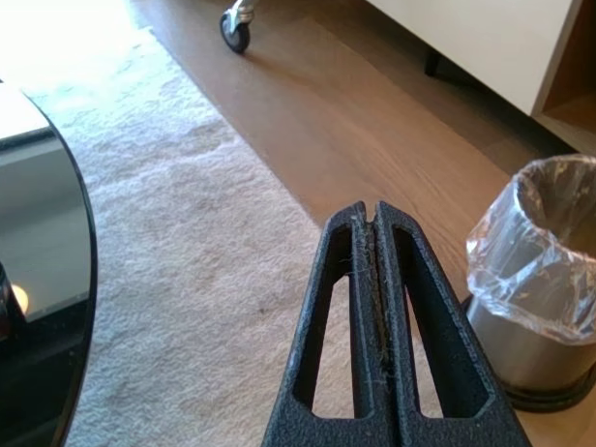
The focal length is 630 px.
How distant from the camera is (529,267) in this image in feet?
2.323

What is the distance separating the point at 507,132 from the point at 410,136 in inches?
8.74

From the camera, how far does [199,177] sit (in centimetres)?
124.9

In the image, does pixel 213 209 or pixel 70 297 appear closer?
pixel 70 297

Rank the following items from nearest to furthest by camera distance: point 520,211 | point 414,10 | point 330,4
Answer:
1. point 520,211
2. point 414,10
3. point 330,4

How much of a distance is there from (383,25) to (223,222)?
871mm

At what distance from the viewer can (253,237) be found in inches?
44.66

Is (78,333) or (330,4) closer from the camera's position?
(78,333)

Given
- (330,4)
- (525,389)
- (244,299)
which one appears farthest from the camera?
(330,4)

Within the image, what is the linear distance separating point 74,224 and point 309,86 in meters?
1.072

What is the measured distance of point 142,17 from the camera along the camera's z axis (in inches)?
67.59

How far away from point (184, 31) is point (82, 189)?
4.035ft

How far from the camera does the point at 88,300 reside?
459mm

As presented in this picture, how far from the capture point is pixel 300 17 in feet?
5.759

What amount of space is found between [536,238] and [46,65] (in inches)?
49.29

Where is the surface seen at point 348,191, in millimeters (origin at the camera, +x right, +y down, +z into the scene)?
(98, -60, 1240)

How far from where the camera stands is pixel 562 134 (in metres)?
1.212

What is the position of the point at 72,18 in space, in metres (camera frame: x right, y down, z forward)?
(-0.591, -0.531, 1.698)

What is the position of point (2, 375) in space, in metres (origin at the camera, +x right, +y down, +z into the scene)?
(-0.193, 0.100, 0.411)

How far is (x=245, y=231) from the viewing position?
3.747ft

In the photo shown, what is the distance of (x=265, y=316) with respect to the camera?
1008 mm

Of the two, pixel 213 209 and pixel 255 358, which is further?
pixel 213 209

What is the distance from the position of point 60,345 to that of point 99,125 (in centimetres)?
100.8
